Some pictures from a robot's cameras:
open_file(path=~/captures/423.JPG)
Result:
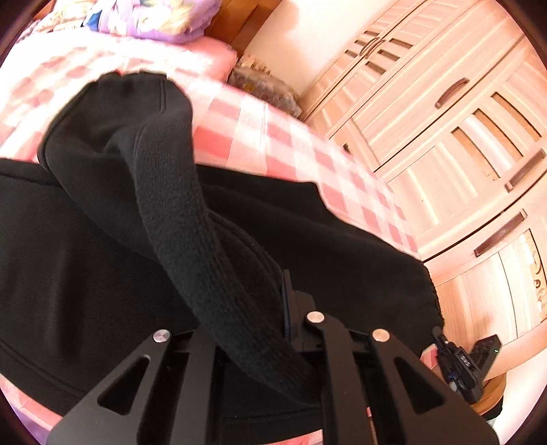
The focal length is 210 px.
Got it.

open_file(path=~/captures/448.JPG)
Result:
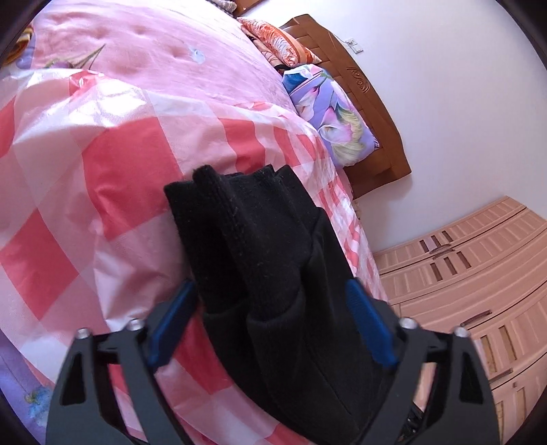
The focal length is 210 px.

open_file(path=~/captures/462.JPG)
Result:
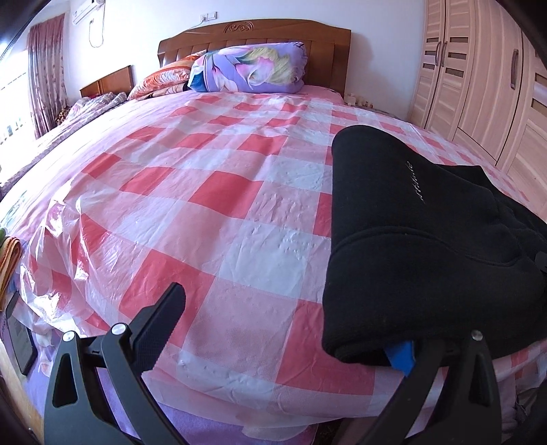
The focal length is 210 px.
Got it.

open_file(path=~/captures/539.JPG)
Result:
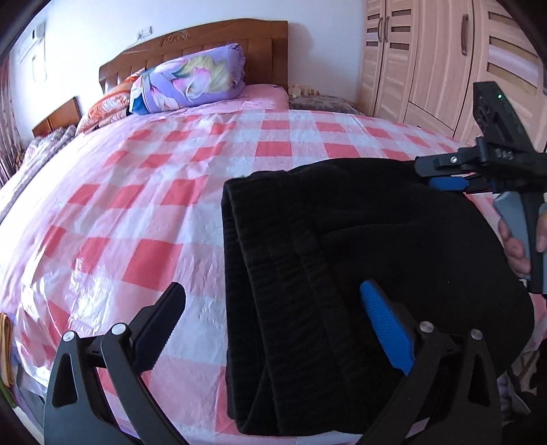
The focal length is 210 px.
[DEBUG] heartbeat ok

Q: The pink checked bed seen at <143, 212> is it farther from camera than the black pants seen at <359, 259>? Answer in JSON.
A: {"value": true}
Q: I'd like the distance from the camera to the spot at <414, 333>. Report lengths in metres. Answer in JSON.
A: {"value_m": 0.061}
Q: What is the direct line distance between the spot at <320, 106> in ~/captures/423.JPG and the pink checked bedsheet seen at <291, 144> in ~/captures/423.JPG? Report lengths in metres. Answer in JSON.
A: {"value_m": 1.105}
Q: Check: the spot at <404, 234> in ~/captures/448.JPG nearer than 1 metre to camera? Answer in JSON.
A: {"value": false}
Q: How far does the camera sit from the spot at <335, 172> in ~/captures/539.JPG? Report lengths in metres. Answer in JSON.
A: {"value_m": 0.161}
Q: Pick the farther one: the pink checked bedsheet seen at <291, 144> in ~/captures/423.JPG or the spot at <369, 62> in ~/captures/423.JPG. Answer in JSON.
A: {"value": "spot at <369, 62> in ~/captures/423.JPG"}
